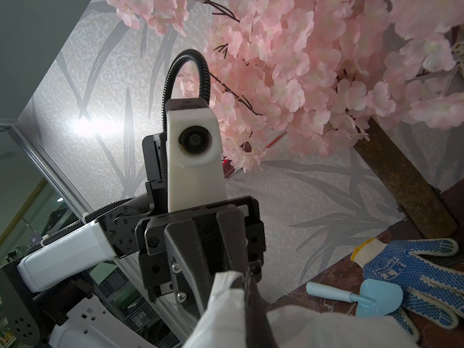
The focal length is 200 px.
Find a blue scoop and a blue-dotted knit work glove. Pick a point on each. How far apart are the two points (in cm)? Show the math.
Blue scoop: at (380, 297), depth ≈ 34.0 cm
Blue-dotted knit work glove: at (435, 286), depth ≈ 30.3 cm
Offset in the image plane ≈ 7.0 cm
Depth offset = 34.0 - 30.3 = 3.7 cm
Straight-line distance = √(offset in the image plane² + depth offset²) = √(7.0² + 3.7²) = 7.9 cm
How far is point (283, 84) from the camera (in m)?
0.294
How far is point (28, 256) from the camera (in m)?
0.280
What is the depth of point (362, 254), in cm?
44.1
